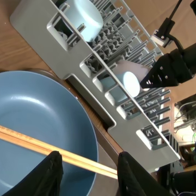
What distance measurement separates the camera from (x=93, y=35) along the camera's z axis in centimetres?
43.0

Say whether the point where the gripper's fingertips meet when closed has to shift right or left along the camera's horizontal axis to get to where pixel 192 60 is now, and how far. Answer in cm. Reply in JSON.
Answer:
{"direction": "right", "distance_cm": 18.5}

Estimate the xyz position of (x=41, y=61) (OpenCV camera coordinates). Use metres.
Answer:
(-0.120, -0.076, 0.364)

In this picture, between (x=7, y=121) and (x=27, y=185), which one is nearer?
(x=27, y=185)

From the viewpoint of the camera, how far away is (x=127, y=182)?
0.075 meters

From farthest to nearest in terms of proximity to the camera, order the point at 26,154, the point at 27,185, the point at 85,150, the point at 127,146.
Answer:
the point at 127,146 → the point at 85,150 → the point at 26,154 → the point at 27,185

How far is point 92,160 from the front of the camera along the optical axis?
26.5 cm

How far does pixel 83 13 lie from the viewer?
391 mm

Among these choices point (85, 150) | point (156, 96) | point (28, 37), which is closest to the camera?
point (85, 150)

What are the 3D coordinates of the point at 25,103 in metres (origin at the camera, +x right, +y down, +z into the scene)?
(-0.118, 0.009, 0.280)

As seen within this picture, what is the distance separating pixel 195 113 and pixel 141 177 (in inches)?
126.96

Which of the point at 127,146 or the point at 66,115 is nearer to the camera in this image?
the point at 66,115

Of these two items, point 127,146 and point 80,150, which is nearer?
point 80,150

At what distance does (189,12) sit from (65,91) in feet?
2.325

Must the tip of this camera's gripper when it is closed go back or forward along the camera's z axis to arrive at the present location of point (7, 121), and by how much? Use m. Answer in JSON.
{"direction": "forward", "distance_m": 0.156}

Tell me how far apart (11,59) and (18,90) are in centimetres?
8.4

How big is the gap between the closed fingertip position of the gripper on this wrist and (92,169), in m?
0.180

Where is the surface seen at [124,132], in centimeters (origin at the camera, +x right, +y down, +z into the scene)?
(6.0, 7.7, 40.0)

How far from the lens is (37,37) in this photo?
345 mm

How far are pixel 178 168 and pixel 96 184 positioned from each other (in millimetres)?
310

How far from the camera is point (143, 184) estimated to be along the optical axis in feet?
0.204

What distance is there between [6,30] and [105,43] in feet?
1.026

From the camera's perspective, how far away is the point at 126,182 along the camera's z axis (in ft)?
0.251

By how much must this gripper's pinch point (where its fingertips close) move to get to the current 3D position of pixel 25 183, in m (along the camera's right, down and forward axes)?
(-0.019, -0.004, -0.035)

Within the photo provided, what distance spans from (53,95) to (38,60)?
0.350 ft

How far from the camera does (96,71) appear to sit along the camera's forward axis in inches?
14.88

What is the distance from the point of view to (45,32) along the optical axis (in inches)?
13.17
